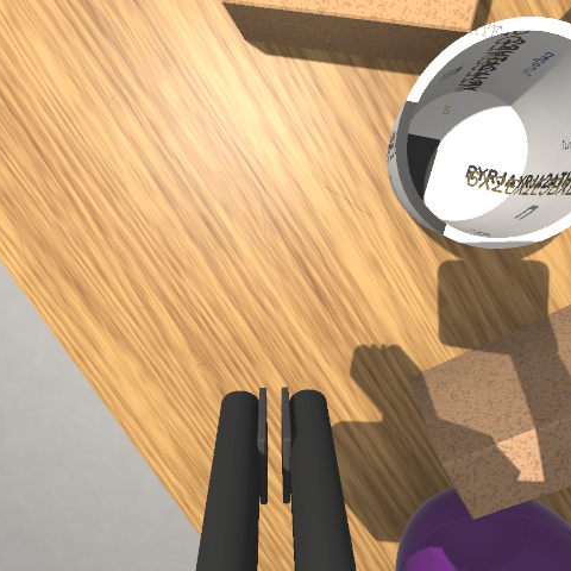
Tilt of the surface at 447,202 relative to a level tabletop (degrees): 0 degrees
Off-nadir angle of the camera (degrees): 15 degrees
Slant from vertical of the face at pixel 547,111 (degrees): 5 degrees
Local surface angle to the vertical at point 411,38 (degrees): 0 degrees
